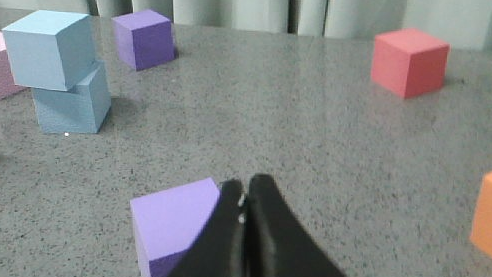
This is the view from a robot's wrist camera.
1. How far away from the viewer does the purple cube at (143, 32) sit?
I'd estimate 65.2 cm.
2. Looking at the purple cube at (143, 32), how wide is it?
7.6 cm, roughly.
